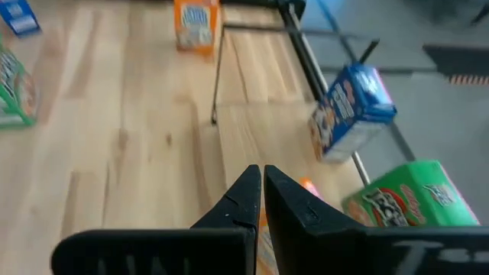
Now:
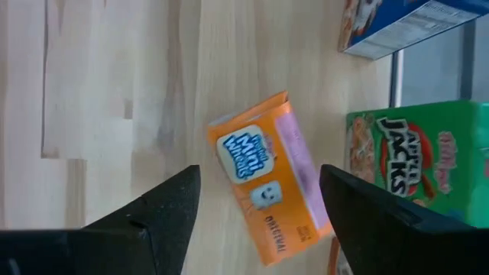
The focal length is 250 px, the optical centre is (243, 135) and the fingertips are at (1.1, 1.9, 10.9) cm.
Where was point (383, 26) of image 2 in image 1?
[339, 138]
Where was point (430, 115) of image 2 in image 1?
[390, 179]
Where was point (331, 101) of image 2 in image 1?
[328, 196]
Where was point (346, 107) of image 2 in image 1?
[338, 197]
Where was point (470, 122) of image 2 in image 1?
[410, 174]
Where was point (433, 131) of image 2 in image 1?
[396, 187]
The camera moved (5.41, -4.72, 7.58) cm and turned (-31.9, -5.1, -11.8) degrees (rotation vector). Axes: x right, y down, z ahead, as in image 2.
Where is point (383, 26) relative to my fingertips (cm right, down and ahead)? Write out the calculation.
Match in image 1: (339, 138)
Lens distortion: small, but there's too little parallax to triangulate reliably
Depth by eye ≈ 18.3 cm
Right of the camera ≈ 10.4 cm
Down from the camera ≈ -8.1 cm
Offset = (right, down, depth) − fingertips = (10.4, -8.1, 18.3) − (1.1, 1.9, 10.9) = (9.3, -10.0, 7.4) cm
Between the fingers? no
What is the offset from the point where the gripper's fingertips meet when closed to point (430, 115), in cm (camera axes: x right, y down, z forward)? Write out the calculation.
Match in image 1: (390, 179)
Lens distortion: small
Corrected for the turn = (390, 179) rotated by (31.9, 5.1, 11.8) degrees = (428, 70)
Disparity in y = 70 − 115 = -45 px
Pixels from centre = 70 − 135 = -65 px
Depth = (focal length × move down − pixels from centre × move ahead) ÷ disparity = (250 × (-4.72) − (-65) × 7.58) ÷ (-45) = (-1180 − (-492.7)) ÷ (-45) = -687.3 ÷ (-45) = 15.3 cm
Right of the camera ≈ 11.6 cm
Down from the camera ≈ -1.2 cm
Offset = (right, down, depth) − fingertips = (11.6, -1.2, 15.3) − (1.1, 1.9, 10.9) = (10.5, -3.1, 4.4) cm
Between the fingers? no
